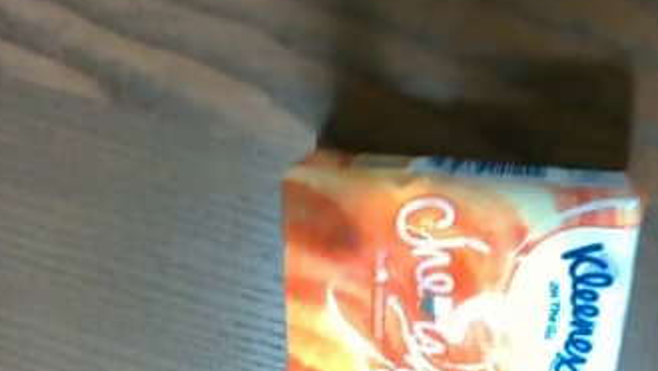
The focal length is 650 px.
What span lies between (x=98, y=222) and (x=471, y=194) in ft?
0.33

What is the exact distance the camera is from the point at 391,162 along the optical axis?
0.14 meters

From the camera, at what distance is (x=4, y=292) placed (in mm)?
187

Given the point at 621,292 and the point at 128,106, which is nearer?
the point at 621,292

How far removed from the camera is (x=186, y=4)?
163 millimetres

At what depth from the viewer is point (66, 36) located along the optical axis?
17.0cm

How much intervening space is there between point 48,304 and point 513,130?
0.13m

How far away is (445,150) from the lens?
15.7 centimetres

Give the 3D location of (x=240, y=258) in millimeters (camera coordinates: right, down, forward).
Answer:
(-22, 19, 172)

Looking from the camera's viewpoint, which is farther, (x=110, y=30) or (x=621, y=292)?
(x=110, y=30)

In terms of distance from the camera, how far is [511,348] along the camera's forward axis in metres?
0.13

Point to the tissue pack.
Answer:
(463,298)

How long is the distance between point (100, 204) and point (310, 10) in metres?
0.07

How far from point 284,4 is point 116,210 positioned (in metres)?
0.07

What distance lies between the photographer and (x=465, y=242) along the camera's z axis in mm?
130

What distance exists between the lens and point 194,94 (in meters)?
0.17

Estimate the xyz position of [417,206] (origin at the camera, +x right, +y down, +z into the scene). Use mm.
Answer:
(18, 4, 131)
